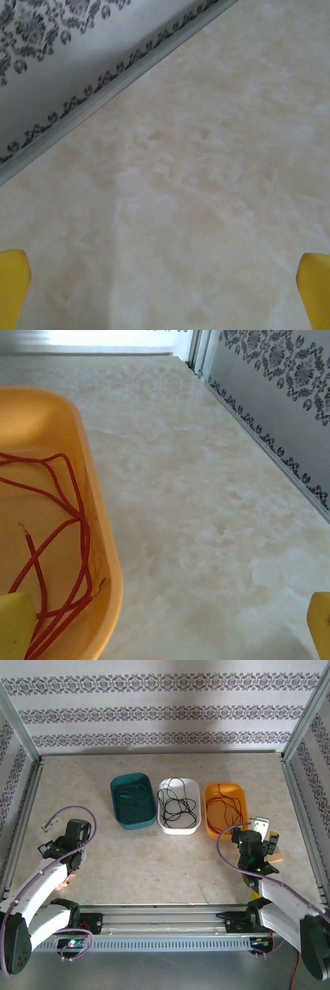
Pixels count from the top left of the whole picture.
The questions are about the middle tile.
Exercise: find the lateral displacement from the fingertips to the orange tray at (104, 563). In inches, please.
1.5 inches left.
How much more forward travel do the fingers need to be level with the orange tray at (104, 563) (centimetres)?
5.5 centimetres.
